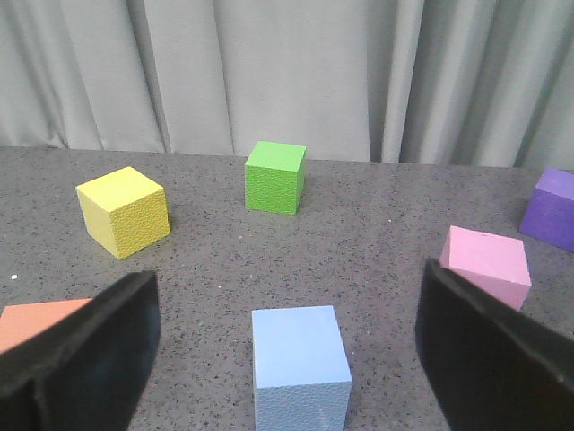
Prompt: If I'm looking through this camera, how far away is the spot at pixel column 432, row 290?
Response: Its depth is about 10.0 centimetres.

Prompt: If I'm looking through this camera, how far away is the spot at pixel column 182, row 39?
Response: Its depth is about 53.2 centimetres.

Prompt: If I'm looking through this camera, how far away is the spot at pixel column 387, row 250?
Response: Its depth is about 46.9 centimetres.

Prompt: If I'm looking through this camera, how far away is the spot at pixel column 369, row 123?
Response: Its depth is about 61.7 centimetres.

